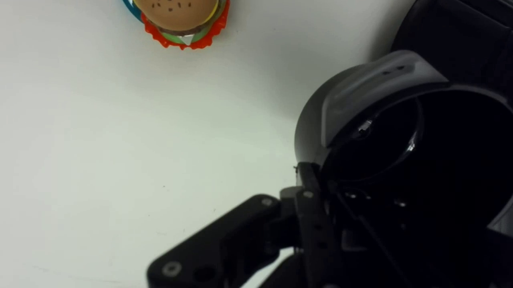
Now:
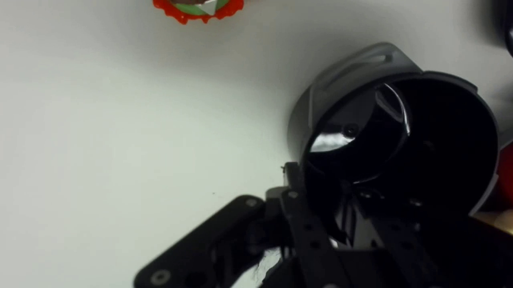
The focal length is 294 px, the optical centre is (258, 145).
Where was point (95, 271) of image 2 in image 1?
[37, 250]
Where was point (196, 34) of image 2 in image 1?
[173, 57]
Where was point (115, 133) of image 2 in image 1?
[88, 123]
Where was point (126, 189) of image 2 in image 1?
[86, 173]
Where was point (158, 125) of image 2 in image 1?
[127, 122]
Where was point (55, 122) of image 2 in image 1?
[36, 105]
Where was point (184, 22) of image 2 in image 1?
[166, 46]
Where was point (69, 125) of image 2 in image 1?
[48, 110]
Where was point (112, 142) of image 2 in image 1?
[83, 130]
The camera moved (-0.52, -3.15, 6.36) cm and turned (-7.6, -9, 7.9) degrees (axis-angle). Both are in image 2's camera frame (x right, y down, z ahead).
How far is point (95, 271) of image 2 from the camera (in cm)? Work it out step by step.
Same point in image 1: (37, 250)
Lens distortion: small
With the camera's turn undone = (37, 250) rotated by (7.6, 9, -7.9) degrees = (120, 223)
Parallax in y = 223 − 271 = -48 px
Pixels from centre = 223 − 145 = 78 px
Depth = (focal length × move down − pixels from centre × move ahead) / parallax = (294 × (-3.15) − 78 × 6.36) / (-48) = (-926.1 − 496.08) / (-48) = -1422.18 / (-48) = 29.6 cm
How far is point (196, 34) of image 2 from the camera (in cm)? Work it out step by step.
Same point in image 1: (173, 57)
Lens distortion: small
With the camera's turn undone = (173, 57) rotated by (7.6, 9, -7.9) degrees = (204, 26)
Parallax in x = 204 − 196 = 8 px, too small to triangulate
Depth ≈ 21.9 cm
